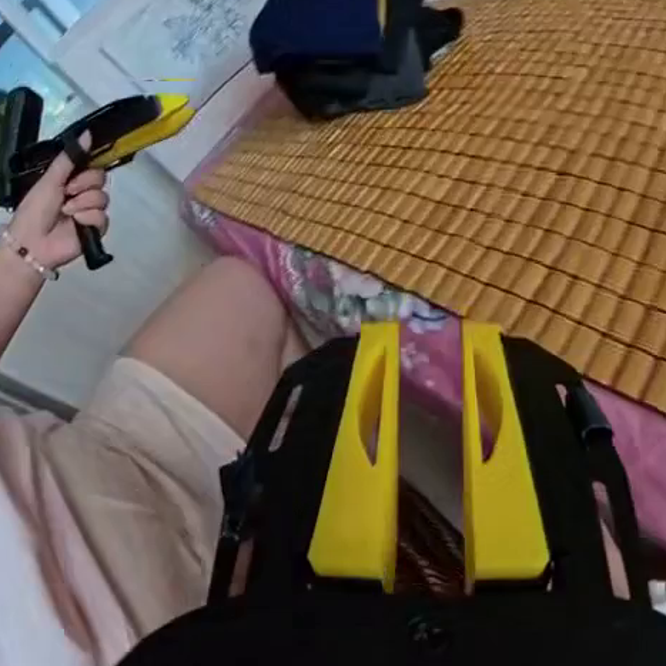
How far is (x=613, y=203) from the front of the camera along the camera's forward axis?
0.351 meters

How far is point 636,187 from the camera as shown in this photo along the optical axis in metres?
0.339

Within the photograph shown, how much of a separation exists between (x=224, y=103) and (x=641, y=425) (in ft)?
4.158

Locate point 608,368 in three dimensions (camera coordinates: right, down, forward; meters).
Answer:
(0.252, 0.035, 0.310)

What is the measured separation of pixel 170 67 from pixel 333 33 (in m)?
0.602

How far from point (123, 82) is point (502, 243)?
3.604 feet

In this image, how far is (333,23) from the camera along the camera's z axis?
63.2 cm

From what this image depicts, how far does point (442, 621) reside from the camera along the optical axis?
4.5 centimetres

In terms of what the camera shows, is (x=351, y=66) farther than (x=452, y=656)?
Yes

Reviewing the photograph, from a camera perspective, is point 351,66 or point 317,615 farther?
point 351,66

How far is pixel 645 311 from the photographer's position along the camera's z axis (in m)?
0.306

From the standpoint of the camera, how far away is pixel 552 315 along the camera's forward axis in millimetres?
370

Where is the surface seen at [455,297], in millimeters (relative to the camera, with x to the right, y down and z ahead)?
(142, -42, 453)

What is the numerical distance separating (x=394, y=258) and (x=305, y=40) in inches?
19.27

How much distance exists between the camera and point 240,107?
1.112 meters

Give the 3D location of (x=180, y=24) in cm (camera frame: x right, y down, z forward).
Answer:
(-48.3, -84.0, 91.6)

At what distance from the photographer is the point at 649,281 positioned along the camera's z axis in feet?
1.024

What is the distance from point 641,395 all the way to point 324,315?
0.448 m

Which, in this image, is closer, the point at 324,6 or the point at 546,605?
the point at 546,605

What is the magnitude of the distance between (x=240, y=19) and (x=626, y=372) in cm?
130.8

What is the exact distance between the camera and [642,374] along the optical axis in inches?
11.30
